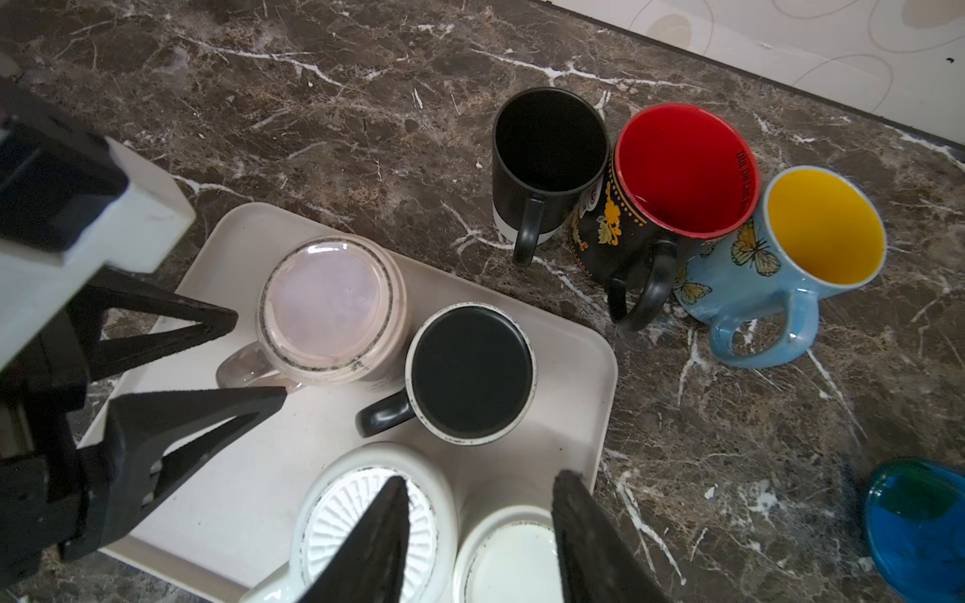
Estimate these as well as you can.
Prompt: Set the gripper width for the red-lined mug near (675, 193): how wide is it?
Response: Roughly 8.3 cm.

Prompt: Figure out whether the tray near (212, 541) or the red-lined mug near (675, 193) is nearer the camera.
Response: I'd say the tray.

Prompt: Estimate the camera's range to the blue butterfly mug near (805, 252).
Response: 27.2 cm from the camera.

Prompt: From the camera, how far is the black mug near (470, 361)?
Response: Roughly 20.4 cm from the viewpoint.

